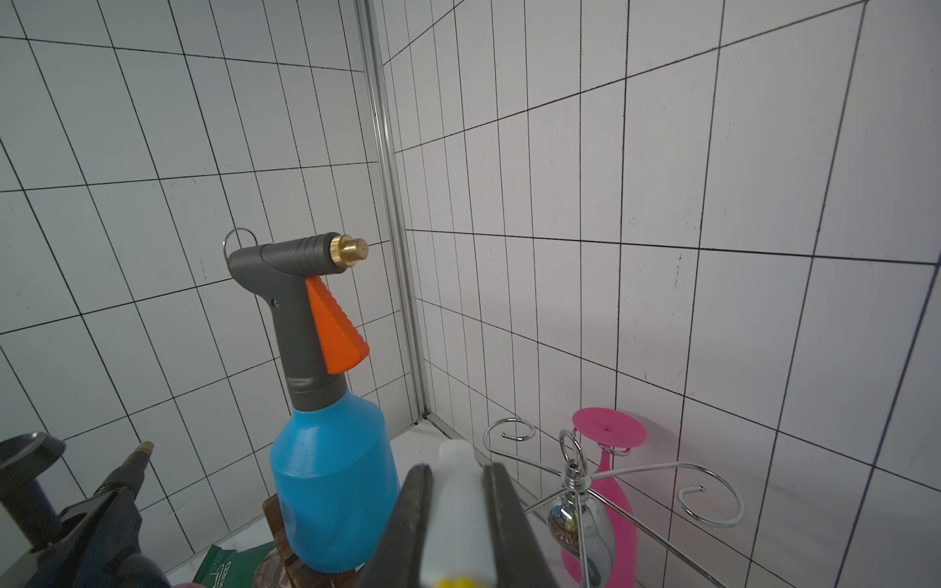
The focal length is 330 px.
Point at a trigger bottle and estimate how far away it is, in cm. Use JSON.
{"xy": [331, 450], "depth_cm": 24.3}
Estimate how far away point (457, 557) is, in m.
0.06
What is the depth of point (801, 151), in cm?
26.1
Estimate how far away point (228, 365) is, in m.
0.63
